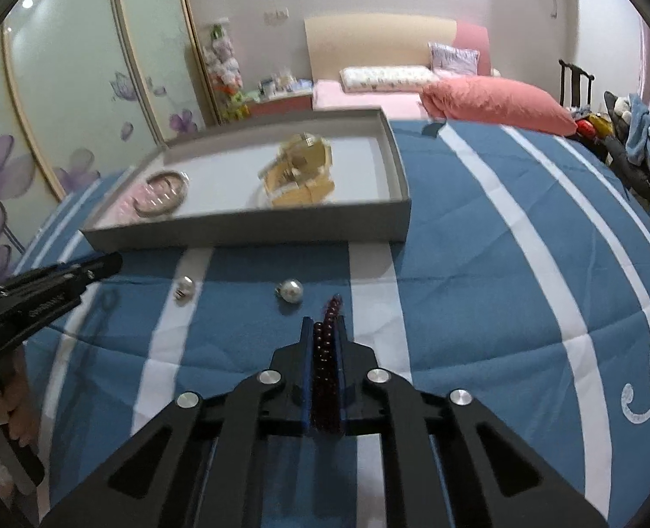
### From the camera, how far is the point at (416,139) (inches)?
~11.3 in

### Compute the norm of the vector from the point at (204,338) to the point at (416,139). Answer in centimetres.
~30.3 cm

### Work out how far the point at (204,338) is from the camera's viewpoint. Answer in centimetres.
~14.7 cm

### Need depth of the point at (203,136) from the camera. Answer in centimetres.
~32.6 cm

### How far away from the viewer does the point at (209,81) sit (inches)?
~62.4 in

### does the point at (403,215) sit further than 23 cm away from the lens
nope

